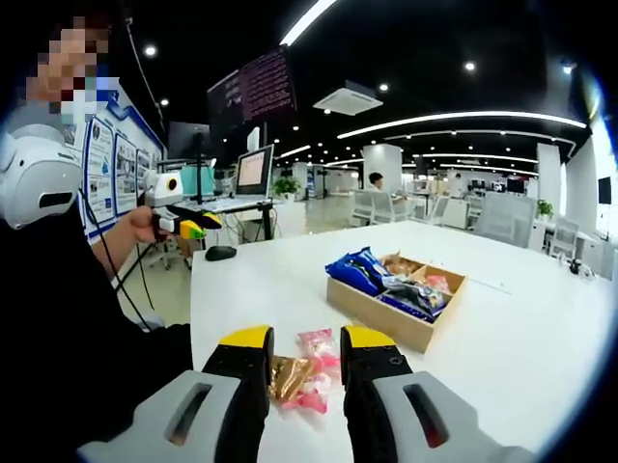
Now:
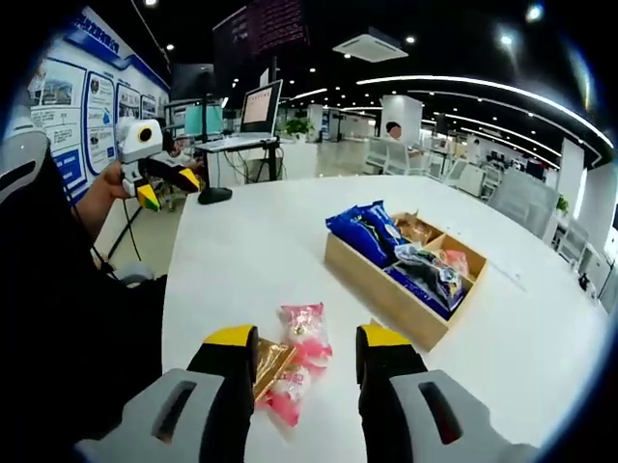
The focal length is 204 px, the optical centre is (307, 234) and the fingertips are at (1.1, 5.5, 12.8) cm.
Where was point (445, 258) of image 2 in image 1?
[427, 282]
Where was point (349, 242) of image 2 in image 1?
[345, 281]
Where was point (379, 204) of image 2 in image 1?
[367, 249]
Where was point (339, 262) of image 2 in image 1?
[339, 299]
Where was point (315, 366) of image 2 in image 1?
[332, 372]
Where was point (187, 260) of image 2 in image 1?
[204, 308]
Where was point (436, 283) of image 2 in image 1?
[418, 298]
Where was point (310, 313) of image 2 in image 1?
[322, 335]
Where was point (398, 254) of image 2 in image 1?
[385, 283]
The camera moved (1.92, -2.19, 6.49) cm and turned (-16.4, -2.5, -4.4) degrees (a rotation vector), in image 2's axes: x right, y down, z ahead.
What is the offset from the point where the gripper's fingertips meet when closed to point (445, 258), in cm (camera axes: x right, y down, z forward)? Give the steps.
Match in image 1: (427, 282)
Lens distortion: too large to triangulate
Depth ≈ 25.2 cm
Right of the camera ≈ 20.6 cm
Down from the camera ≈ 3.5 cm
Offset = (right, down, depth) − fingertips = (20.6, 3.5, 25.2) − (1.1, 5.5, 12.8) = (19.5, -2.0, 12.4) cm
Between the fingers? no
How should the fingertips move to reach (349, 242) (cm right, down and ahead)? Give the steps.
Match in image 1: (345, 281)
Lens distortion: too large to triangulate
Depth ≈ 26.8 cm
Right of the camera = (x − centre x) × depth / focal length = (349 − 307) × 26.8 / 204 = 5.5 cm
Down from the camera = (y − centre y) × depth / focal length = (242 − 234) × 26.8 / 204 = 1.1 cm
Offset = (right, down, depth) − fingertips = (5.5, 1.1, 26.8) − (1.1, 5.5, 12.8) = (4.4, -4.4, 14.0) cm
Between the fingers? no
